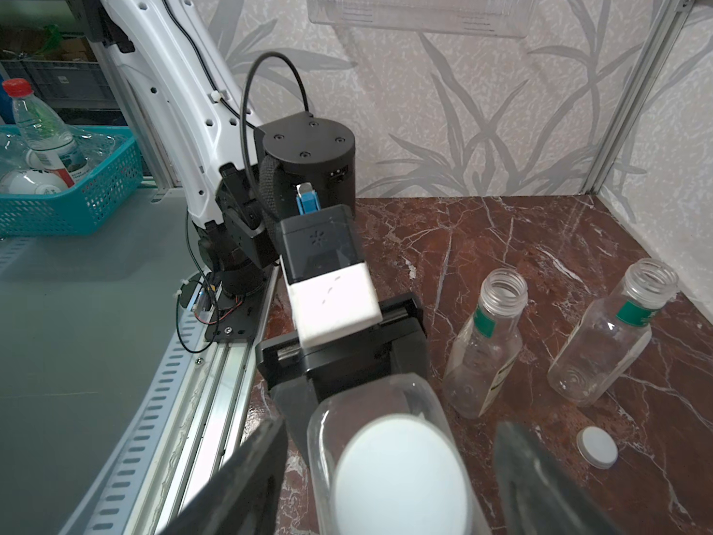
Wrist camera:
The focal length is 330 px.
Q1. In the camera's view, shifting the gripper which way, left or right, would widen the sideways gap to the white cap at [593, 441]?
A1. Left

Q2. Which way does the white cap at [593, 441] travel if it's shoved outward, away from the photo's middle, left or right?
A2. Right

